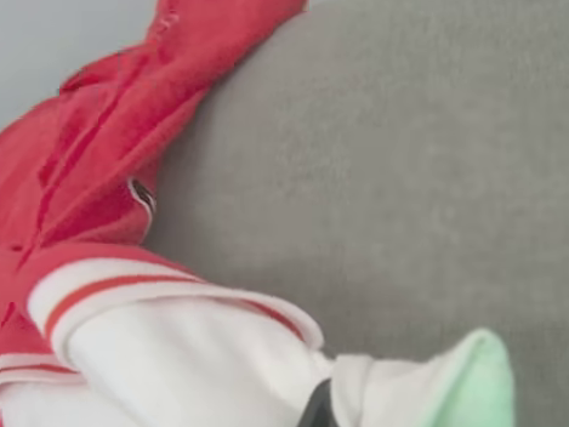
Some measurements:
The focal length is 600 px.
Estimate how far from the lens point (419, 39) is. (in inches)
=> Approx. 10.1 inches.
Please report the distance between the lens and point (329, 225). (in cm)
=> Approx. 22.0 centimetres.
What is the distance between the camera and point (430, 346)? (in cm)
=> Approx. 17.3 centimetres.
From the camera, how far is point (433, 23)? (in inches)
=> Approx. 10.2 inches.
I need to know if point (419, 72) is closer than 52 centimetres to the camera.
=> Yes.
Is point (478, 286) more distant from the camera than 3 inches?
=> Yes.
